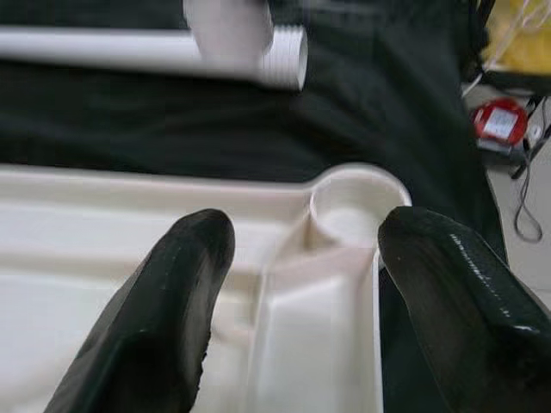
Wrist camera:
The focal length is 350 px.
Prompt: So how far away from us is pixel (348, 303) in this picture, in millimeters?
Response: 164 millimeters

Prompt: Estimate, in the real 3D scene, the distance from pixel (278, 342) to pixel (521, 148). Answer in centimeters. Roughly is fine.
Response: 104 centimeters

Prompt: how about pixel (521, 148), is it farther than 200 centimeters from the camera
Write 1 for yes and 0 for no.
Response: 0

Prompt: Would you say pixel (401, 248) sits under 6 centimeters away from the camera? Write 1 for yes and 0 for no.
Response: 0

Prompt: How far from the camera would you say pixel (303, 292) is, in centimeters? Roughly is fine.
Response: 17 centimeters

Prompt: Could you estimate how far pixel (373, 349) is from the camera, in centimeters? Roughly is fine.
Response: 15 centimeters

